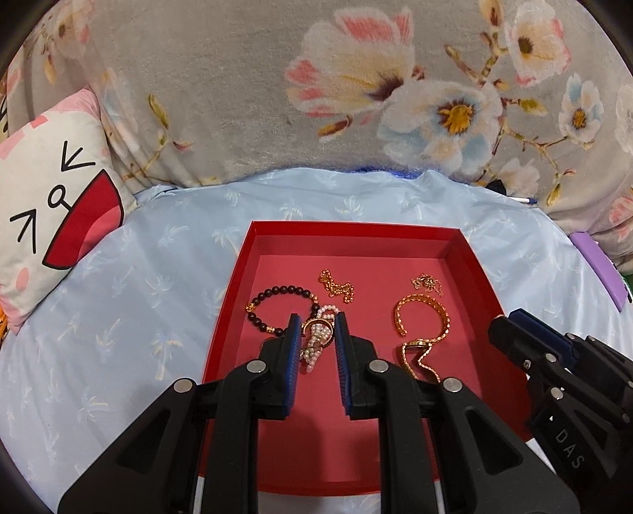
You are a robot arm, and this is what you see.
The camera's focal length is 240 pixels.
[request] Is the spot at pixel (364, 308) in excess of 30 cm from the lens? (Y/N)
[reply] N
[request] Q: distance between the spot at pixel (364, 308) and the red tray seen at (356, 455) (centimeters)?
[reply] 14.0 cm
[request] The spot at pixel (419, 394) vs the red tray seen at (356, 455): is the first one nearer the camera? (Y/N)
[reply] Y
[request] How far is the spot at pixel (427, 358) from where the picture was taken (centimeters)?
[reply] 19.2 cm
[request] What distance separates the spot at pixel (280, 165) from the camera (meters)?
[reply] 0.397 m
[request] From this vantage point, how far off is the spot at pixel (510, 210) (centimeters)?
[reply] 32.1 cm
